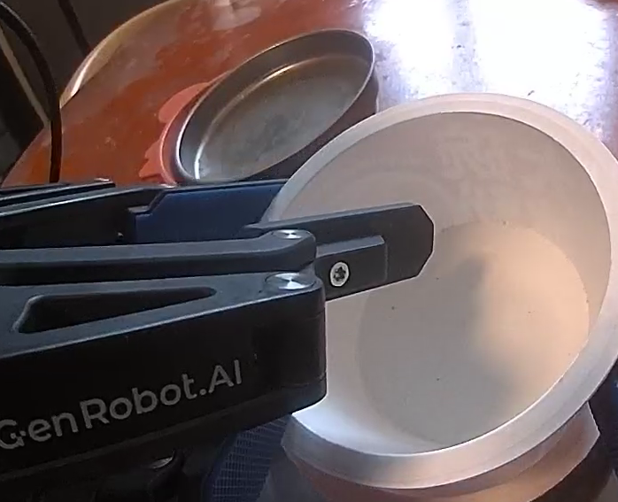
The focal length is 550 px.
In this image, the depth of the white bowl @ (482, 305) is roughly 15.7 centimeters.
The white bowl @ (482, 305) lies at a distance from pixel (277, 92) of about 24.8 centimeters.
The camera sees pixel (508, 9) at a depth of 41.1 centimeters.
